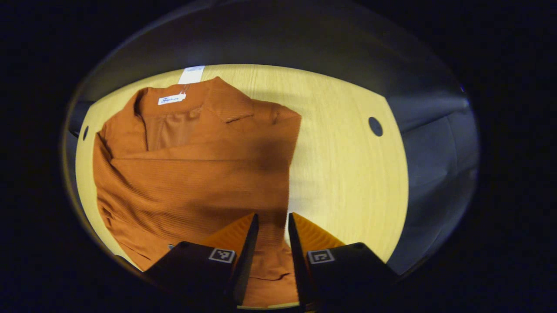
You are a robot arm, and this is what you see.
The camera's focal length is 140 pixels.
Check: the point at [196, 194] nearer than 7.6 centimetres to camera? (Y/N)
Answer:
N.
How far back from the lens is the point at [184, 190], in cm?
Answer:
13 centimetres.
